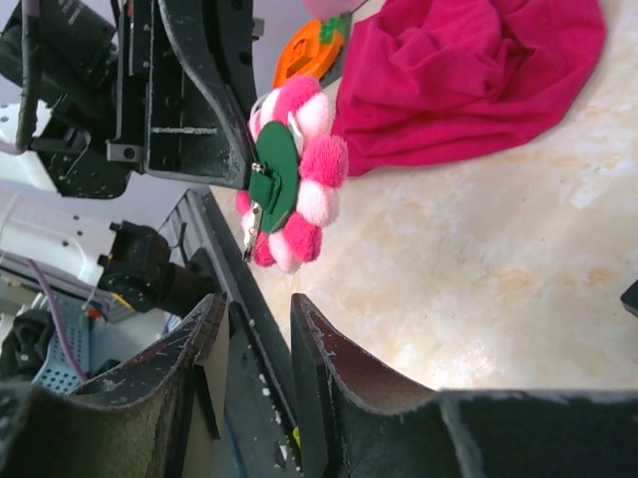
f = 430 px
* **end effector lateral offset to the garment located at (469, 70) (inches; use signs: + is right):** 5.9
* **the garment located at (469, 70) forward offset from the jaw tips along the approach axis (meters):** 0.212
